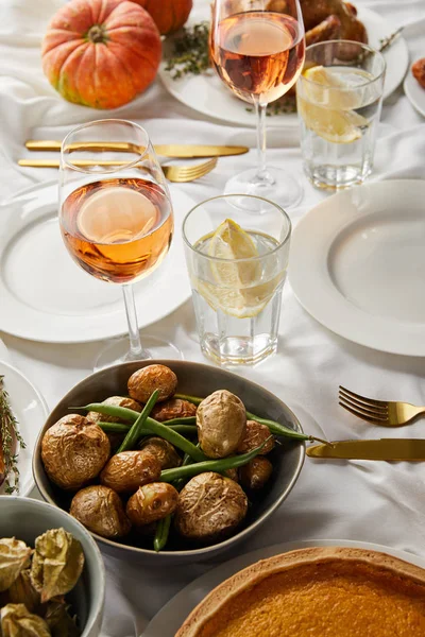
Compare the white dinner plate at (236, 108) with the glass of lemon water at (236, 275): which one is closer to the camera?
The glass of lemon water.
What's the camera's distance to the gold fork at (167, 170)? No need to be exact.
1128 mm.
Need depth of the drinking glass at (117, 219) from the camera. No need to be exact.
886 mm.
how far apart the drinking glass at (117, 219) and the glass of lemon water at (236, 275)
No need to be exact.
100 mm.
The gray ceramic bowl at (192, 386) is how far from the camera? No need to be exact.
875 mm.
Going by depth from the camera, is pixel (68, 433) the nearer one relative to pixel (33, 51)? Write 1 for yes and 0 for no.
1
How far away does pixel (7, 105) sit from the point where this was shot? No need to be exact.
1180 mm.
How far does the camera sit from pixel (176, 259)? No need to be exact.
1025 mm.
